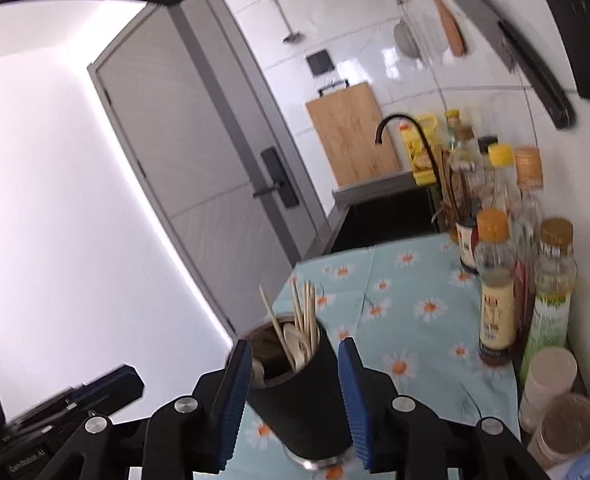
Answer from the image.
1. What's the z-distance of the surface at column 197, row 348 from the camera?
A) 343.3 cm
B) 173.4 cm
B
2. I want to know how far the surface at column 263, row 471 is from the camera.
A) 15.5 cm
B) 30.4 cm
B
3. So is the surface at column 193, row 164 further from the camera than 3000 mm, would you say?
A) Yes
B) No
B
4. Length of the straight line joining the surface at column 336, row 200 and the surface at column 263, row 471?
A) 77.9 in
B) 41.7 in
B
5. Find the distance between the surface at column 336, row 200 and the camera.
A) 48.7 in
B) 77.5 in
A
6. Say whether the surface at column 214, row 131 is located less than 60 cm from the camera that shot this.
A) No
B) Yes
A
